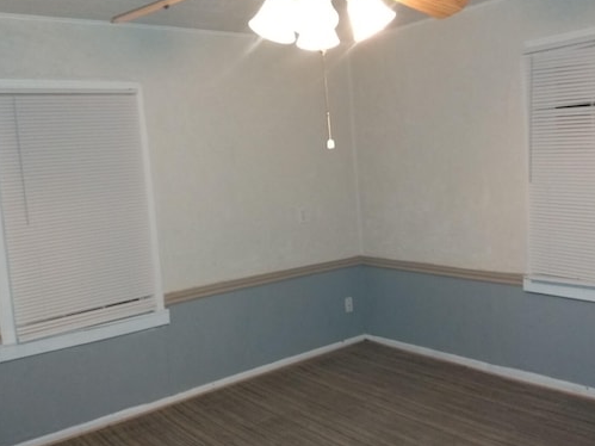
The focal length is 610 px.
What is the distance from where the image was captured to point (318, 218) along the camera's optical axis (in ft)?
15.5

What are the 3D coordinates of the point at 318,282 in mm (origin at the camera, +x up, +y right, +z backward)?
(-456, 167, -4730)

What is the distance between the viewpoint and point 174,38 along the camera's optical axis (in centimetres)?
398

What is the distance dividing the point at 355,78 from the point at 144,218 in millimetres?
2005

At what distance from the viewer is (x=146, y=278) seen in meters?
3.92

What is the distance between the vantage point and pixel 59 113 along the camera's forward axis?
140 inches

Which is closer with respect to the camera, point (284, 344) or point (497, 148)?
point (497, 148)

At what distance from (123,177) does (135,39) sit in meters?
0.85

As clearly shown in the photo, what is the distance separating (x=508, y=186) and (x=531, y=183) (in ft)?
0.54

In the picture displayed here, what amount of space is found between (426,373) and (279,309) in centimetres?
114

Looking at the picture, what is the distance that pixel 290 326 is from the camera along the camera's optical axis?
15.0ft

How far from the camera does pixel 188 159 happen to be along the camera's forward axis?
13.3 feet

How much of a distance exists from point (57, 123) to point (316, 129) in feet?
6.20

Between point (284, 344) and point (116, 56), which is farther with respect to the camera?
point (284, 344)

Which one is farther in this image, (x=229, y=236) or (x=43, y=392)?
(x=229, y=236)

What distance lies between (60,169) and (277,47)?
1.77 m

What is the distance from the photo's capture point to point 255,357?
4401 millimetres

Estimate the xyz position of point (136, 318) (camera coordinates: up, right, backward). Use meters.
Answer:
(-0.60, -1.00, -3.86)

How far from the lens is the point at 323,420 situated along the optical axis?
3.58m

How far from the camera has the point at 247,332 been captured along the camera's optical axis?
4358 mm

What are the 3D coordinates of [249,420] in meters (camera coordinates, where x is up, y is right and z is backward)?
(-1.18, -0.28, -3.67)
